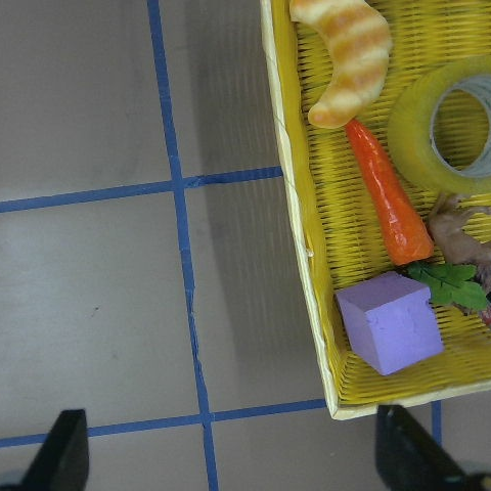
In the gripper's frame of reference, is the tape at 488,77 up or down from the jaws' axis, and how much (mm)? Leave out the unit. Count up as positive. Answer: 170
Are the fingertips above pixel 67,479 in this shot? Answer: yes
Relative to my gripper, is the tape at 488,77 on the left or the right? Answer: right
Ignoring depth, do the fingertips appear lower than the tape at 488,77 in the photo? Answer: yes
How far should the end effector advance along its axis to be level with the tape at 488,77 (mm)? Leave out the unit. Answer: 236
